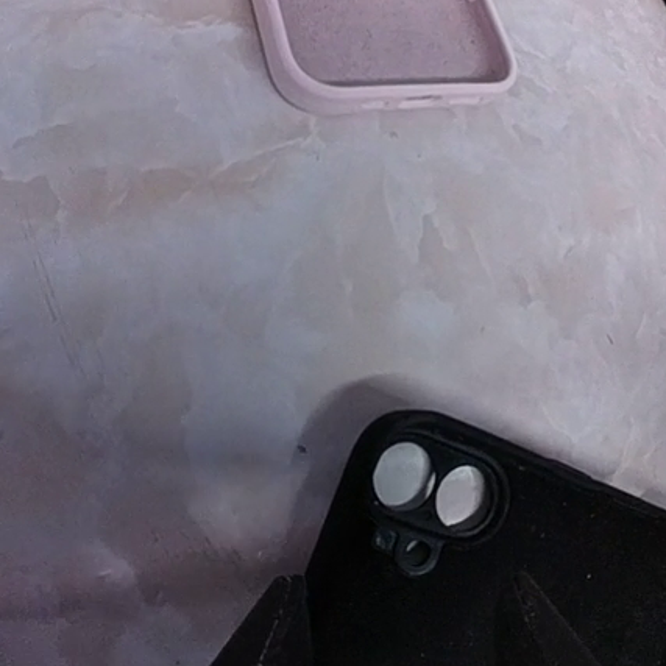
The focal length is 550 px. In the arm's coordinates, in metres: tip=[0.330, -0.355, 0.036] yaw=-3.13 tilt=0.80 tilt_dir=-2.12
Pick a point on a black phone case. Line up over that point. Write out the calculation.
Black phone case: pixel (401, 627)
Going straight down, the gripper lands at: (346, 569)
Offset right in the image ≈ 0.014 m
Offset up in the image ≈ -0.017 m
Image right, in the arm's axes = (cos(yaw), sin(yaw)) = (cos(-3.13), sin(-3.13)) = (-1.000, -0.012)
Image up, in the arm's axes = (-sin(yaw), cos(yaw)) = (0.012, -1.000)
Move = offset right × image right + offset up × image up = 0.014 × (-1.000, -0.012) + (-0.017) × (0.012, -1.000) = (-0.014, 0.017) m
Goal = tip + move = (0.330, -0.355) + (-0.014, 0.017) = (0.316, -0.338) m
Distance to move = √((-0.014)² + 0.017²) = 0.022 m
Lined up before moving (within 0.02 m)? 0.022 ≥ 0.02, so no
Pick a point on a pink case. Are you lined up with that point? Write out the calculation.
Pink case: pixel (367, 28)
Going straight down, the gripper lands at: (346, 569)
Offset right in the image ≈ 0.005 m
Offset up in the image ≈ 0.142 m
Image right, in the arm's axes = (cos(yaw), sin(yaw)) = (cos(-3.13), sin(-3.13)) = (-1.000, -0.012)
Image up, in the arm's axes = (-sin(yaw), cos(yaw)) = (0.012, -1.000)
Move = offset right × image right + offset up × image up = 0.005 × (-1.000, -0.012) + 0.142 × (0.012, -1.000) = (-0.003, -0.142) m
Goal = tip + move = (0.330, -0.355) + (-0.003, -0.142) = (0.327, -0.497) m
Distance to move = √((-0.003)² + (-0.142)²) = 0.142 m
Lined up (within 0.02 m)? 0.142 ≥ 0.02, so no
